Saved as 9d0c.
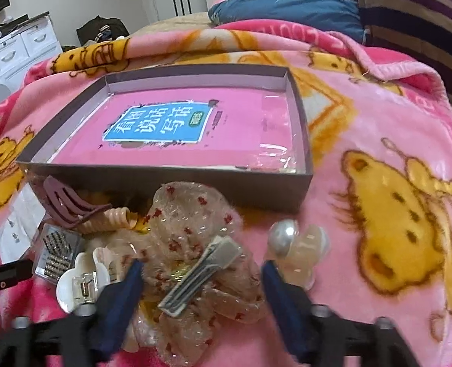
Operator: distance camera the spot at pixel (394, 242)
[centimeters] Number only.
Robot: 14.7
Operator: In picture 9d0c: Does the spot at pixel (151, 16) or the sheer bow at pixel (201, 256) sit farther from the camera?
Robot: spot at pixel (151, 16)
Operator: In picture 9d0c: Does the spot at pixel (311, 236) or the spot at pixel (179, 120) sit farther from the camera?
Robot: spot at pixel (179, 120)
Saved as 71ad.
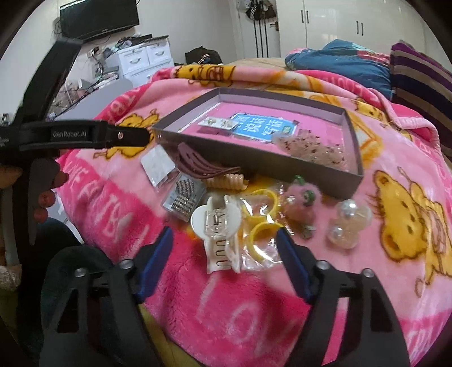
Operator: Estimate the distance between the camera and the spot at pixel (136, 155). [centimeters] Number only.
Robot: 27.3
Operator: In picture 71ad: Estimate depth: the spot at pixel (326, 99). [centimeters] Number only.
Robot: 37.7
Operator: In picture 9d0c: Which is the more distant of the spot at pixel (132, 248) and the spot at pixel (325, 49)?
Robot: spot at pixel (325, 49)
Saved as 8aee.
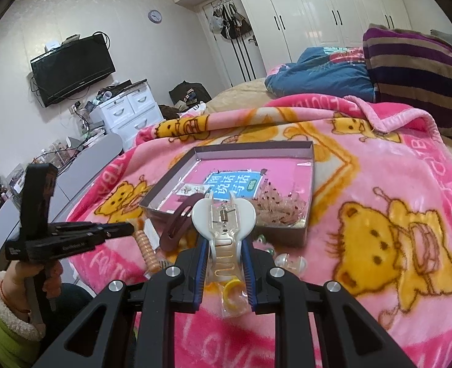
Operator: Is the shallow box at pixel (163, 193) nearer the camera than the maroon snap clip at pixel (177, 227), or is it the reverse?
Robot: maroon snap clip
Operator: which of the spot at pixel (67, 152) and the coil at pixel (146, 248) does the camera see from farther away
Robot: spot at pixel (67, 152)
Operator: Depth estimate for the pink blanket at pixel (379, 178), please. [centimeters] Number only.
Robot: 25.8
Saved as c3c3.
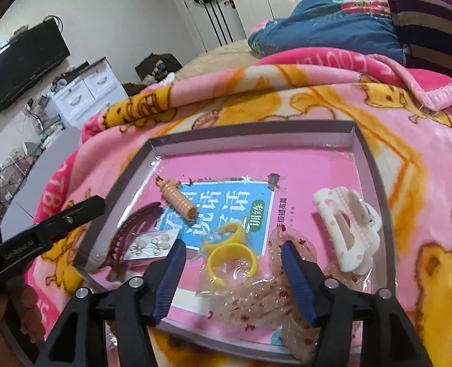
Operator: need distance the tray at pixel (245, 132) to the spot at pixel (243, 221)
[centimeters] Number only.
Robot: 12.1
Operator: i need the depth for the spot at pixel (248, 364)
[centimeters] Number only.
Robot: 9.8
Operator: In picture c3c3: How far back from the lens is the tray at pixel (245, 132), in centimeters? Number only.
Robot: 24.9
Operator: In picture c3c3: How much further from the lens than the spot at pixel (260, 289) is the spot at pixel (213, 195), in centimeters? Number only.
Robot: 11.0
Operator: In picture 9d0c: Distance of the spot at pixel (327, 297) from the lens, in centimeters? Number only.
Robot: 12.7
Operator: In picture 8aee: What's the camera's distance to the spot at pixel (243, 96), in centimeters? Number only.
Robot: 108.4
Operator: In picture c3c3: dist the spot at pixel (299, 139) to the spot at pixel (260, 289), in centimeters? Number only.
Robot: 18.4
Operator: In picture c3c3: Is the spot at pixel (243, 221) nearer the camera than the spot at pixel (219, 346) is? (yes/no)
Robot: No.
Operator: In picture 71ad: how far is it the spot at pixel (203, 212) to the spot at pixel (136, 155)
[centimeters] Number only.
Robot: 20.4
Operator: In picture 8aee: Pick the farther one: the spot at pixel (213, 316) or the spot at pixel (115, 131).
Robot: spot at pixel (115, 131)
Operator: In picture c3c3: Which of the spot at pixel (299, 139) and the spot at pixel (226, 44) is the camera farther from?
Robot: spot at pixel (226, 44)
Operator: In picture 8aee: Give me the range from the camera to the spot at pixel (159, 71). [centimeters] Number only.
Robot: 196.9
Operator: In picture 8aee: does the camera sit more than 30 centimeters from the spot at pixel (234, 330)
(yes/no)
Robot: No.
